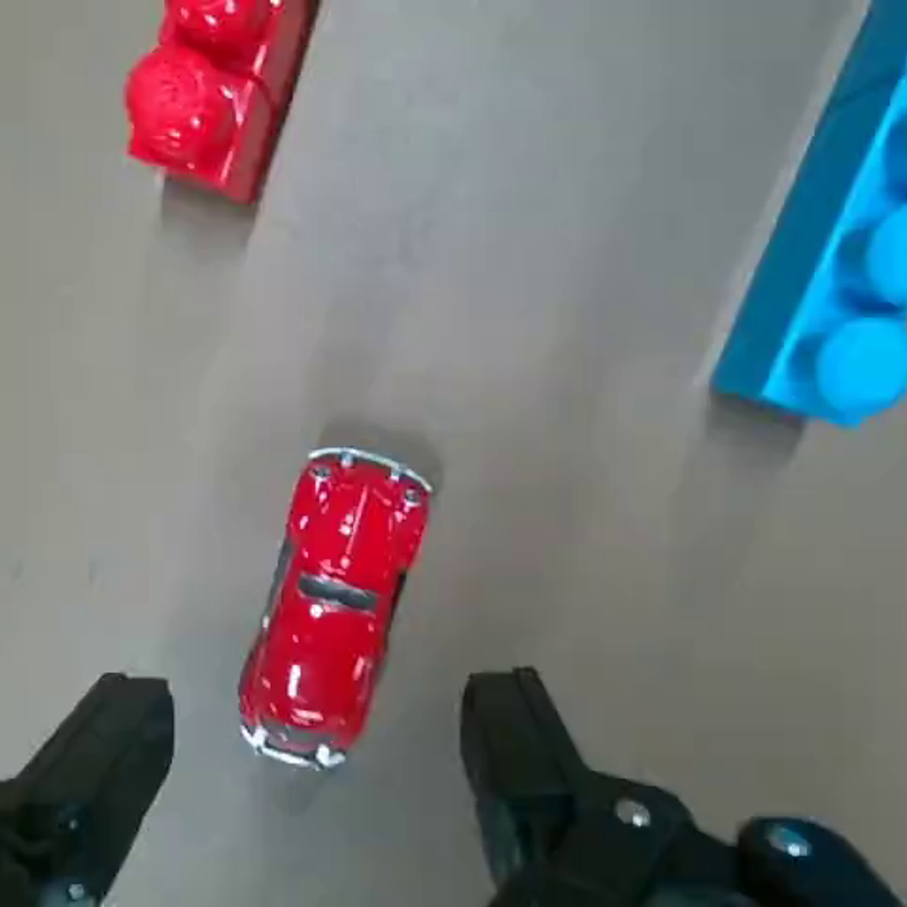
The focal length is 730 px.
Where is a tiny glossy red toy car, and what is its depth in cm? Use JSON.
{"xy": [358, 509], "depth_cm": 23.0}
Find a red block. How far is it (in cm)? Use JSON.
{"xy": [206, 95], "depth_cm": 19.4}
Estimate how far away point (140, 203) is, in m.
0.246
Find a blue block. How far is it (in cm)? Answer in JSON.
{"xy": [866, 246], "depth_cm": 19.5}
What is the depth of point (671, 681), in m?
0.269
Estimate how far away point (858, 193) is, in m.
0.203
